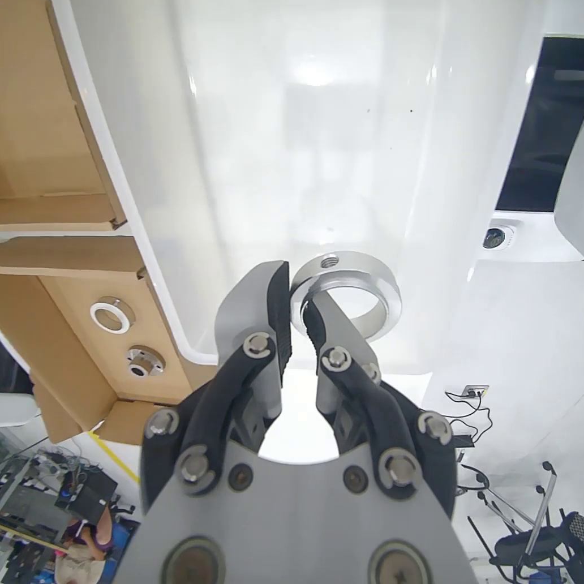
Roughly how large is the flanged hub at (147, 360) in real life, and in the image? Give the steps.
True size ~ 4.5 cm
Edges: (128, 363), (162, 358)
Apparent size = sqrt((162 - 128)**2 + (363 - 358)**2) = 34 px
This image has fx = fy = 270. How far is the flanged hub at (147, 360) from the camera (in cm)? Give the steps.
Depth = focal length * true size / apparent size = 270 * 4.5 / 34 = 35.7 cm
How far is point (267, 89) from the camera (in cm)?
18.9
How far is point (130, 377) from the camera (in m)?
0.417
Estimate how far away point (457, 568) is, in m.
0.044
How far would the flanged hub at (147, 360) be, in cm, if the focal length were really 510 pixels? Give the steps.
Depth = focal length * true size / apparent size = 510 * 4.5 / 34 = 67.5 cm
